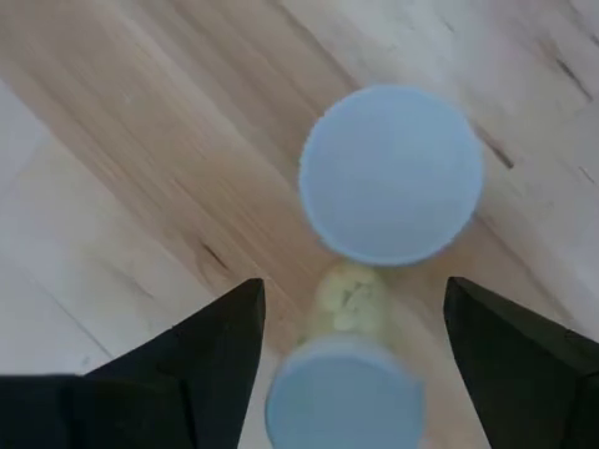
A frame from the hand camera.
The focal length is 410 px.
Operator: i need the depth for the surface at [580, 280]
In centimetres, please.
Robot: That's 10.9 centimetres.
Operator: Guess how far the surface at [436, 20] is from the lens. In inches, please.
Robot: The depth is 4.1 inches.
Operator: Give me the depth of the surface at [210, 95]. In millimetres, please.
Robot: Looks like 117 millimetres.
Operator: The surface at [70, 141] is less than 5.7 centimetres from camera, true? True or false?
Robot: False.
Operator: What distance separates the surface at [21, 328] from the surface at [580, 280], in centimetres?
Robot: Estimated: 17.9 centimetres.
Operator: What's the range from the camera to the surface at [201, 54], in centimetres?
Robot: 11.6 centimetres.
